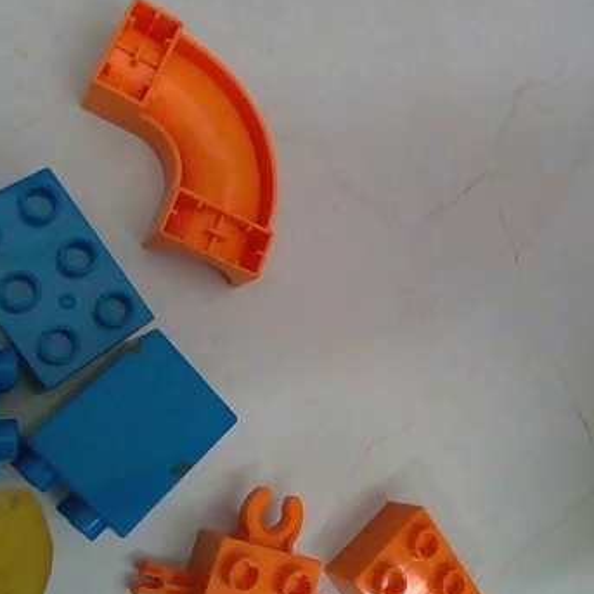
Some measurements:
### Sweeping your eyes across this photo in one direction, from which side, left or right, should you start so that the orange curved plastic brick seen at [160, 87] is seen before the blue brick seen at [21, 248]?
right

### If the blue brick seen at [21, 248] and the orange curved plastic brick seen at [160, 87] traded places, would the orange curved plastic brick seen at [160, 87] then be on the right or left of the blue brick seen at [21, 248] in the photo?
left

